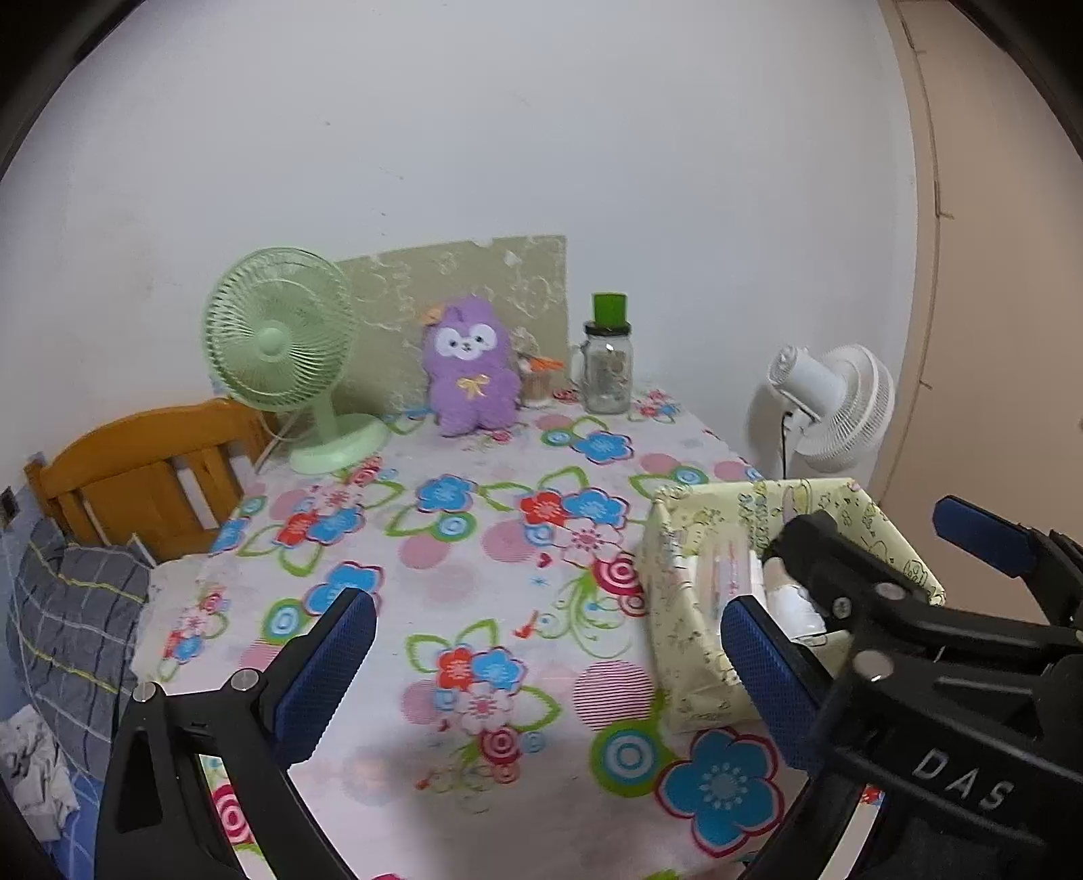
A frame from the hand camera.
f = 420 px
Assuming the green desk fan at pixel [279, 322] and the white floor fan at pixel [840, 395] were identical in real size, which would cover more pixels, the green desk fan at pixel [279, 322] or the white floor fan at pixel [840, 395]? The green desk fan.
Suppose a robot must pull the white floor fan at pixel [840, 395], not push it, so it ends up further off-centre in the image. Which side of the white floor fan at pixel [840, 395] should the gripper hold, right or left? Right.
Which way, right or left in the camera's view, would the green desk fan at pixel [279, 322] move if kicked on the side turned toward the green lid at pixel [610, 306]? Left.
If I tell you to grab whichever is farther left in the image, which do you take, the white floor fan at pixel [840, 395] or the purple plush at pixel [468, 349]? The purple plush.
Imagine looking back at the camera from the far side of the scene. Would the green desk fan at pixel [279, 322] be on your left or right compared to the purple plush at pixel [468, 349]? Right.
